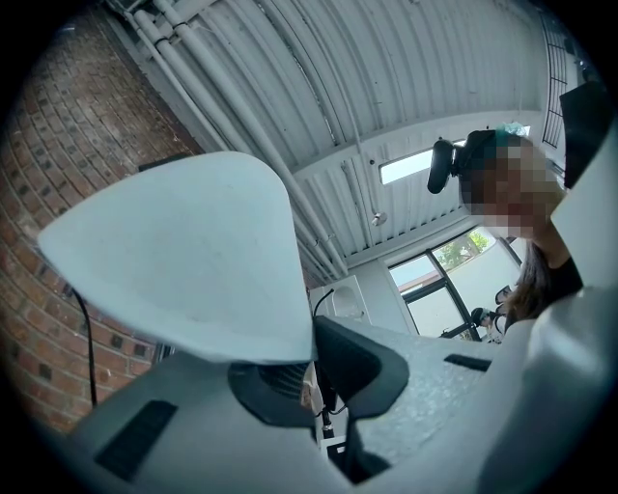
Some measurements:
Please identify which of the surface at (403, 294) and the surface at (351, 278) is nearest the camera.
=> surface at (351, 278)
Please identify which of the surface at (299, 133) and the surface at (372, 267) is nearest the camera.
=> surface at (299, 133)
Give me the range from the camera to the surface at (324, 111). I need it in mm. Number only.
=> 1062
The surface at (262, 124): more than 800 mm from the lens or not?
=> yes
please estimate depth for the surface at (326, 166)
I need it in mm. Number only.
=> 1280
